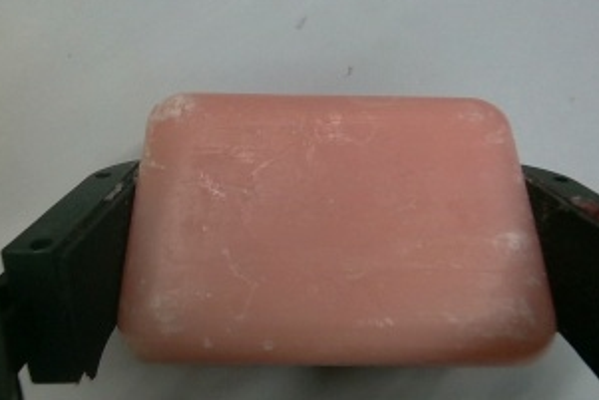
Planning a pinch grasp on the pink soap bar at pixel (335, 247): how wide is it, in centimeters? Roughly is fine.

I'd put it at 5 cm.

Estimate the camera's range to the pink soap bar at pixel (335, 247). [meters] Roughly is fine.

0.07 m.

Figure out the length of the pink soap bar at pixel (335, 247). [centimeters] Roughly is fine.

I'd put the pink soap bar at pixel (335, 247) at 7 cm.

